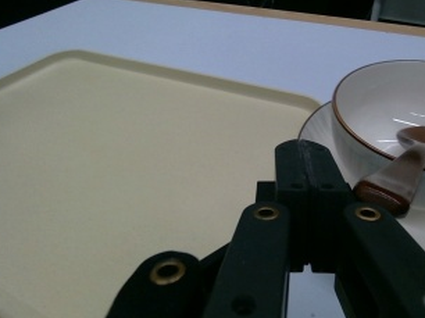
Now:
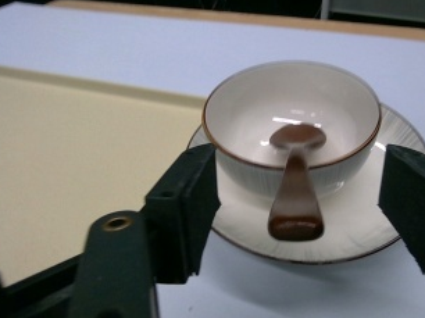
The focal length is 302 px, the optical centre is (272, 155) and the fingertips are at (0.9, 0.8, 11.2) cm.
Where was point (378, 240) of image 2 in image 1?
out of view
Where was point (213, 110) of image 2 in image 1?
[343, 98]
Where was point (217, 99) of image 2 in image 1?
[346, 87]
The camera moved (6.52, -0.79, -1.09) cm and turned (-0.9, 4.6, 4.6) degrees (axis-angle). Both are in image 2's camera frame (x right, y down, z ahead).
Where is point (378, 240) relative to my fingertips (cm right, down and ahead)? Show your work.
Match in image 1: out of view, so can't triangulate
Depth by eye: about 17.7 cm
Right of the camera = (x - centre x) * depth / focal length = (378 - 272) * 17.7 / 302 = 6.2 cm
Down from the camera = (y - centre y) * depth / focal length = (240 - 155) * 17.7 / 302 = 5.0 cm
Offset = (right, down, depth) - fingertips = (6.2, 5.0, 17.7) - (0.9, 0.8, 11.2) = (5.3, 4.2, 6.5) cm
Is that point where the fingertips would close? no
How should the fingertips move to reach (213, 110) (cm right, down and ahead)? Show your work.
Match in image 1: (343, 98)
Lens distortion: small
Corrected for the turn = (343, 98) rotated by (0.9, -4.6, -4.6) degrees = (313, 89)
Parallax in x = 313 - 213 = 100 px
Pixels from centre = 313 - 272 = 41 px
Depth = (focal length * move right - pixels from centre * move ahead) / parallax = (302 * 6.52 - 41 * (-1.09)) / 100 = (1969.04 - (-44.69)) / 100 = 2013.73 / 100 = 20.1 cm
Right of the camera = (x - centre x) * depth / focal length = (213 - 272) * 20.1 / 302 = -3.9 cm
Down from the camera = (y - centre y) * depth / focal length = (110 - 155) * 20.1 / 302 = -3.0 cm
Offset = (right, down, depth) - fingertips = (-3.9, -3.0, 20.1) - (0.9, 0.8, 11.2) = (-4.8, -3.8, 8.9) cm
Is that point where the fingertips would close? no
